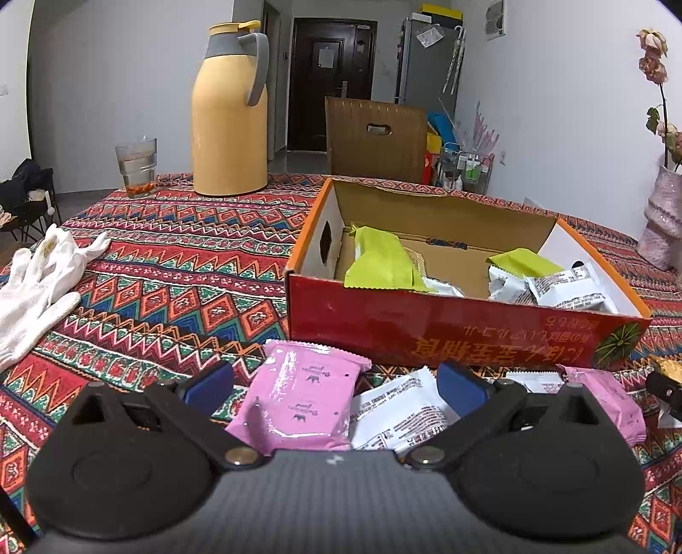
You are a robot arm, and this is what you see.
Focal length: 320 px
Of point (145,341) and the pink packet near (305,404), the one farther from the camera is point (145,341).
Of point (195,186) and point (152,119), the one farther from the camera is point (152,119).
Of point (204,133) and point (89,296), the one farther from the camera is point (204,133).
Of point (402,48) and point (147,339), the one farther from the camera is point (402,48).
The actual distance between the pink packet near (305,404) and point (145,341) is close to 0.15 m.
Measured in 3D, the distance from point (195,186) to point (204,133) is 0.10 m.
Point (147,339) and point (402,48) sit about 3.12 m from each other.
